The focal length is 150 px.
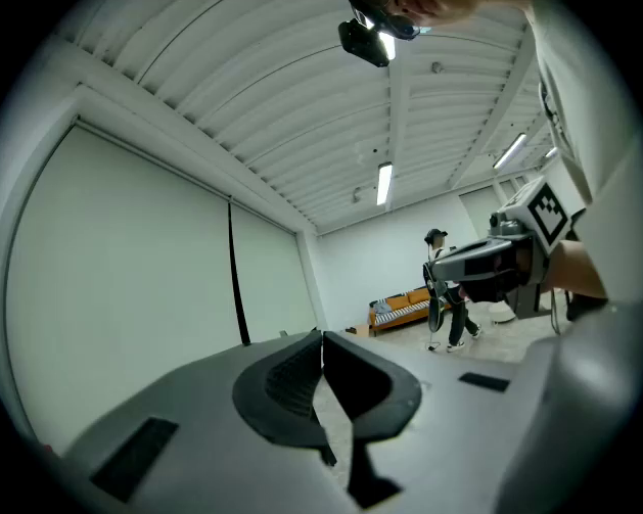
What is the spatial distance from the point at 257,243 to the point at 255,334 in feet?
3.848

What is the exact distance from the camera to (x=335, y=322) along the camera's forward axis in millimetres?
3479

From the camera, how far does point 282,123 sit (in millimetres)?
1281

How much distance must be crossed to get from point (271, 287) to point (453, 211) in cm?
490.2

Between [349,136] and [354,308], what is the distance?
3642mm

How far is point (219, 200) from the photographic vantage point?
5.119 feet

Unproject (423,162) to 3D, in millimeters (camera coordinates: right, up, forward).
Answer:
(1961, 1806, 2368)

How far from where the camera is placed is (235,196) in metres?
1.759

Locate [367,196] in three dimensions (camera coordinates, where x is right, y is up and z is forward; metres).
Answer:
(1.034, 1.359, 3.261)

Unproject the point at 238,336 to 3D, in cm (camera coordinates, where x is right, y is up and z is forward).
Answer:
(-80.0, -77.4, 129.8)

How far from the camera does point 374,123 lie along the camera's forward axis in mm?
1471

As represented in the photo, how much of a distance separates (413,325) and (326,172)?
134.53 inches

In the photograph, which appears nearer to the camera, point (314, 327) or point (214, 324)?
point (214, 324)

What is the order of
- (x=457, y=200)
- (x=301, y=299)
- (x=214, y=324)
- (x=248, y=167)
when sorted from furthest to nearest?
1. (x=457, y=200)
2. (x=301, y=299)
3. (x=248, y=167)
4. (x=214, y=324)

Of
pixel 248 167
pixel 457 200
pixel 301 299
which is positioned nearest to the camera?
pixel 248 167

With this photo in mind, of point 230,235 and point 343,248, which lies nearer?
point 230,235

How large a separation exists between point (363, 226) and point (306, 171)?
7.902 ft

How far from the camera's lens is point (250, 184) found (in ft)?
5.997

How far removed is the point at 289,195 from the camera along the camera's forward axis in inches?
101.90

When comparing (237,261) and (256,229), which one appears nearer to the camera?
(237,261)

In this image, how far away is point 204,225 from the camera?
1307 millimetres

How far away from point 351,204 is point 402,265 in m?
1.998

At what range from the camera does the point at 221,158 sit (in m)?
1.340
